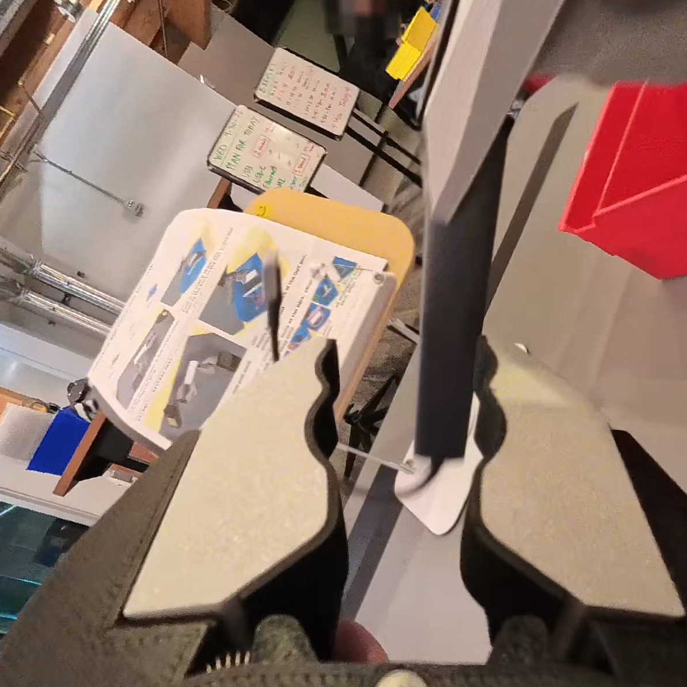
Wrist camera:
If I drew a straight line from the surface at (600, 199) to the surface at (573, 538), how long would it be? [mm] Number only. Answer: 361
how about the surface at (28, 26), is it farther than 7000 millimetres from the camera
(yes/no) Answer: No.
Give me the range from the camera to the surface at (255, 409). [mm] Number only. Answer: 100
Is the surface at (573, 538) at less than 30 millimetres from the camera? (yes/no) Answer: No.
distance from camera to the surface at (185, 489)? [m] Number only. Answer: 0.082
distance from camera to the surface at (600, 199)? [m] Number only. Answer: 0.350
